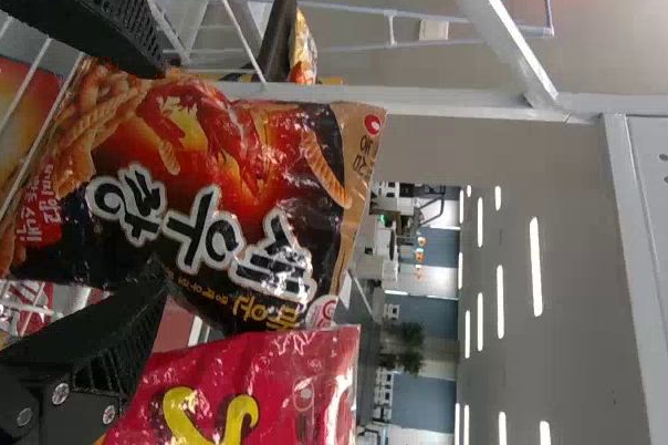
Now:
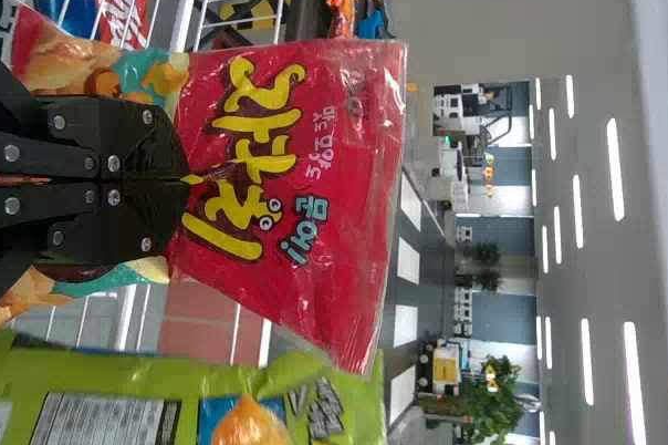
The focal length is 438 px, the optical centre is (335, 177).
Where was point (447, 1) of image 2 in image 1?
hidden
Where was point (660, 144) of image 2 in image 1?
out of view
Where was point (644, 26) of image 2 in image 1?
[640, 351]
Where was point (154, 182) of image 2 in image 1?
moved
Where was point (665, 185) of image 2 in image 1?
out of view
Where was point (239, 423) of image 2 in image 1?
out of view
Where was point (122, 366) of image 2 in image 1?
out of view
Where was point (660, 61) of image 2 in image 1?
[661, 403]
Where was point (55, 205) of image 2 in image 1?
on the gripper
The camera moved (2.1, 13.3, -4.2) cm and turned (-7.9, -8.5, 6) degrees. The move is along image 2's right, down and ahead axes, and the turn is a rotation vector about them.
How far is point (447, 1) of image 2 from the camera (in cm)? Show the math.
Match in image 1: hidden, so can't triangulate
Depth by eye ~ 182.7 cm
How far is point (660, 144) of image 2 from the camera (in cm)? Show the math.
Match in image 1: out of view, so can't triangulate
Depth by eye ~ 23.6 cm
